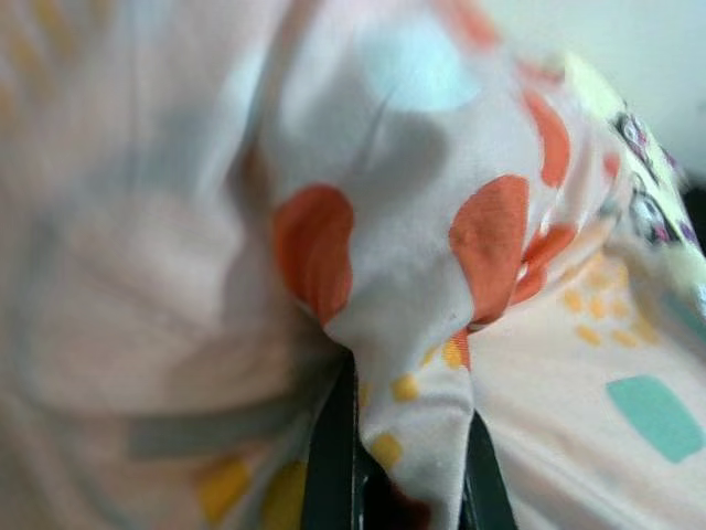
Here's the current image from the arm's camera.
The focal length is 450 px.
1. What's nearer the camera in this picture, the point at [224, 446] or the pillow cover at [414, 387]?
the pillow cover at [414, 387]
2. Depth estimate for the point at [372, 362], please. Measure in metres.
0.072 m
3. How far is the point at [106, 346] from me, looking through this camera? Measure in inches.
3.3 in
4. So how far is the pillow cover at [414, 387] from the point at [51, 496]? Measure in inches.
2.8 in
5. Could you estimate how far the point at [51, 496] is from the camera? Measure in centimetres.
8.3 cm
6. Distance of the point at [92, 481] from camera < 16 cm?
yes
